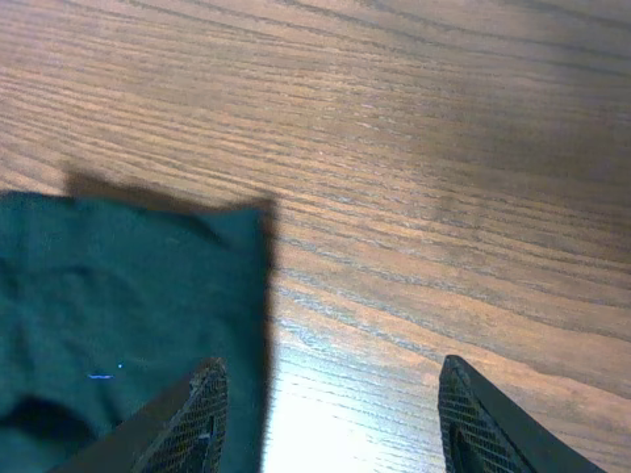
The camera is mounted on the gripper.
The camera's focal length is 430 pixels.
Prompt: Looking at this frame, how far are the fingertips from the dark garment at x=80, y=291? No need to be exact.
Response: 24 centimetres.

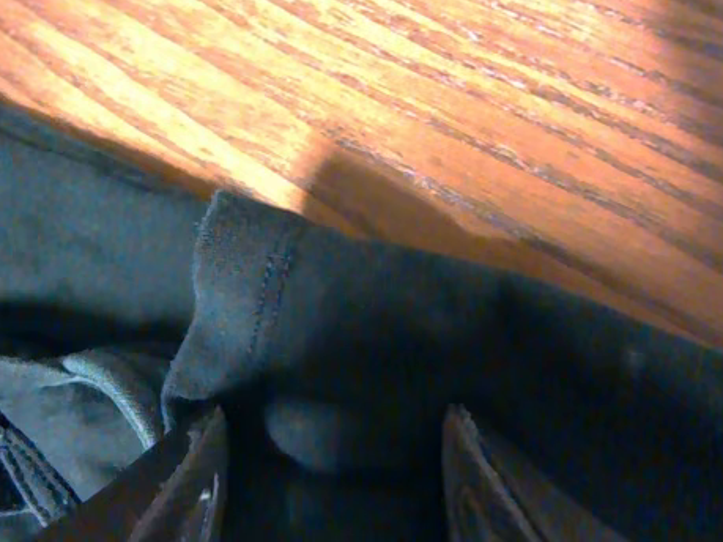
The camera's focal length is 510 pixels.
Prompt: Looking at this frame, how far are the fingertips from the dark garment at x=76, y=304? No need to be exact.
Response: 7 centimetres.

